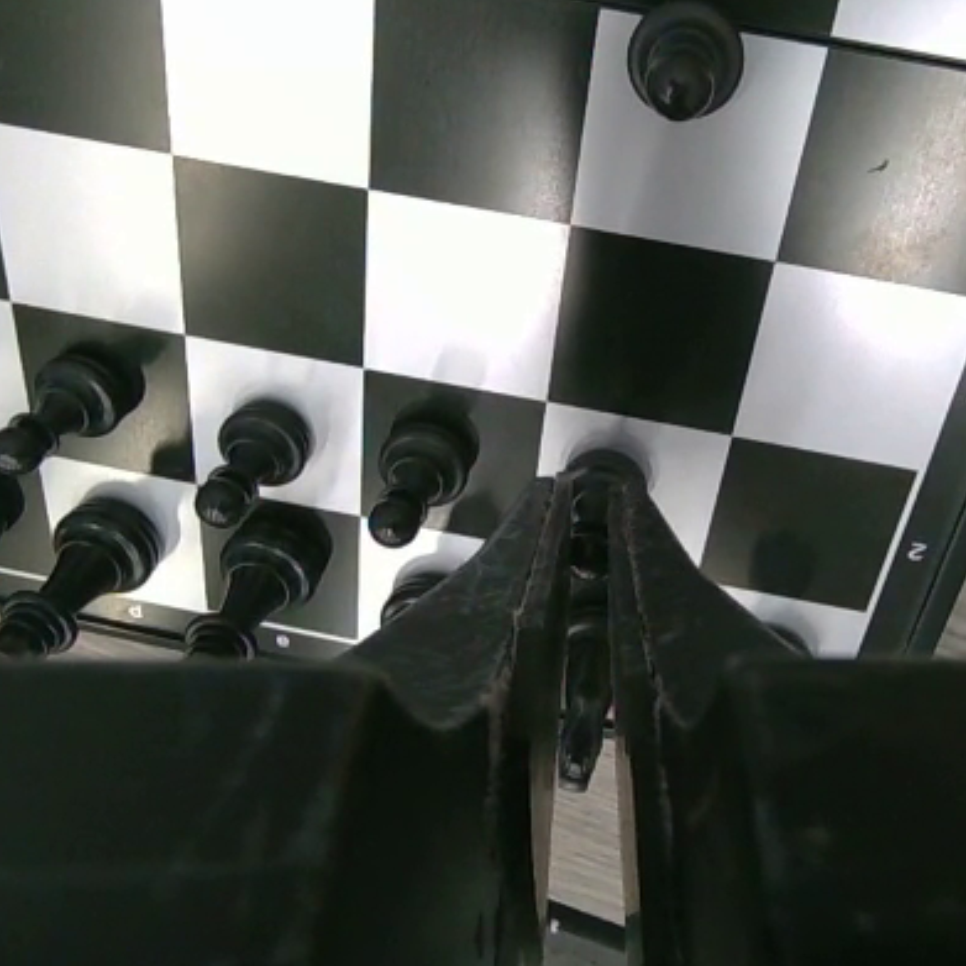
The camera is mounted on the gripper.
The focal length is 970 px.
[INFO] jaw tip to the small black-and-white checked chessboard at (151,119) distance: 89mm.
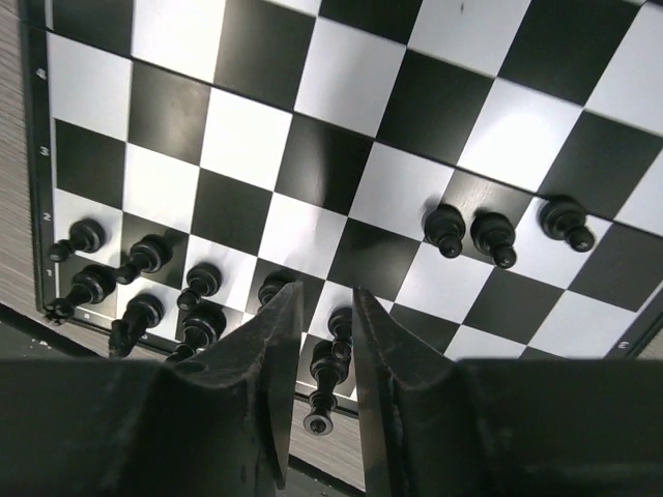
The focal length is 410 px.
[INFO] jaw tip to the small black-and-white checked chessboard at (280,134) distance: 63mm.
